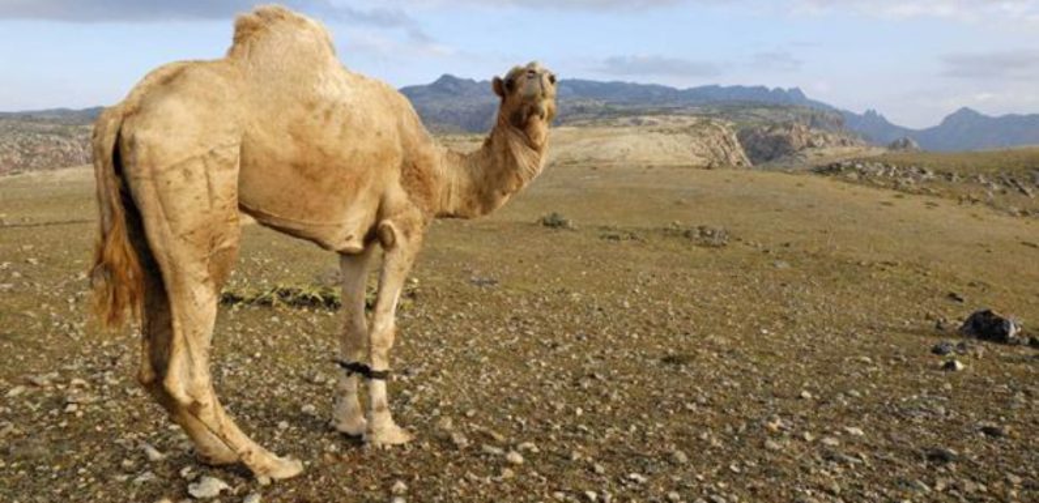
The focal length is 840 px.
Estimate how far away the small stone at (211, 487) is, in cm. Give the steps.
Endpoints: (187, 487), (231, 487)
Real size ≈ 34.6 cm
Apparent size = 231 - 187 = 44 px
Depth = focal length × real size / apparent size = 840 × 34.6 / 44 = 660.5 cm
